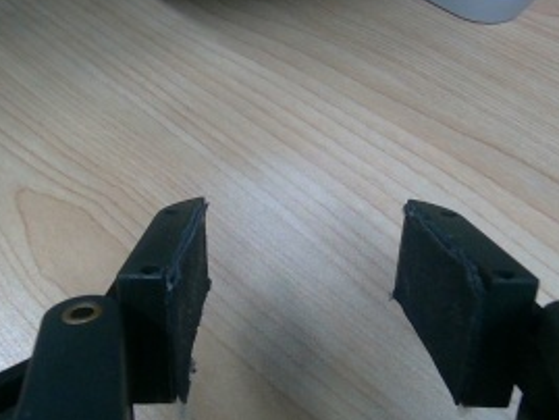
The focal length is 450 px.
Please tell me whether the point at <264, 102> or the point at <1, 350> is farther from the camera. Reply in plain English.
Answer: The point at <264, 102>, I'd say.
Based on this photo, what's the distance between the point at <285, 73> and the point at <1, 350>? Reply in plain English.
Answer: Around 5.3 in.
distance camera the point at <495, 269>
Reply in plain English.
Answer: About 2.9 in from the camera.
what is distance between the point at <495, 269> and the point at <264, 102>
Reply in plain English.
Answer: Somewhere around 4.6 in.
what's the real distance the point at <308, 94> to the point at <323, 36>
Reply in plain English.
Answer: ~1.4 in
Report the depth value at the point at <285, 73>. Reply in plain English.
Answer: The camera is 7.1 in from the point at <285, 73>.
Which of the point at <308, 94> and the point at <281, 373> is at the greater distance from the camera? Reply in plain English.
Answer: My answer is the point at <308, 94>.
